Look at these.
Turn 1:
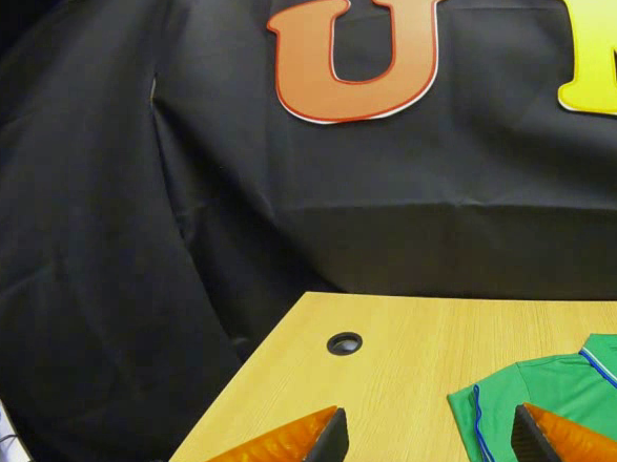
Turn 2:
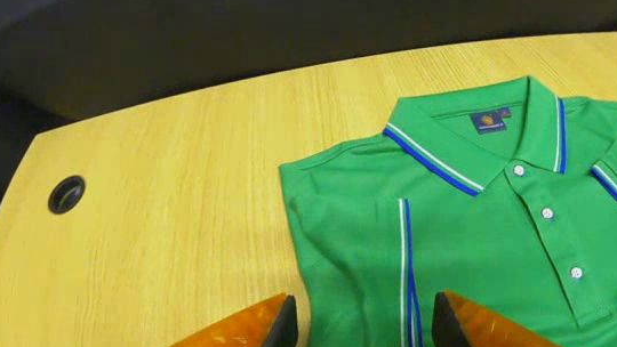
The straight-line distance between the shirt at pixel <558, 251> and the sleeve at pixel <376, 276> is twelve centimetres.
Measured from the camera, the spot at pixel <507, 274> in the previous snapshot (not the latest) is forty-five centimetres away.
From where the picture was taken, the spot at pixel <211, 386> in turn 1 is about sixty-seven centimetres away.
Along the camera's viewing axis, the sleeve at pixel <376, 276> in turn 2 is twenty-two centimetres out.
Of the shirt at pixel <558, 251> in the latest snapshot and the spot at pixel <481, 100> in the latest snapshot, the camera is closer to the shirt at pixel <558, 251> in the latest snapshot.
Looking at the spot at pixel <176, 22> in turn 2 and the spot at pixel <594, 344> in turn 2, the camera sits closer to the spot at pixel <594, 344> in turn 2.
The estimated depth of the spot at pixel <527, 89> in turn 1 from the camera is thirty-five centimetres.
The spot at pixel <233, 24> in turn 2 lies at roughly thirty-six centimetres from the camera.
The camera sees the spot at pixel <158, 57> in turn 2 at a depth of thirty-eight centimetres.
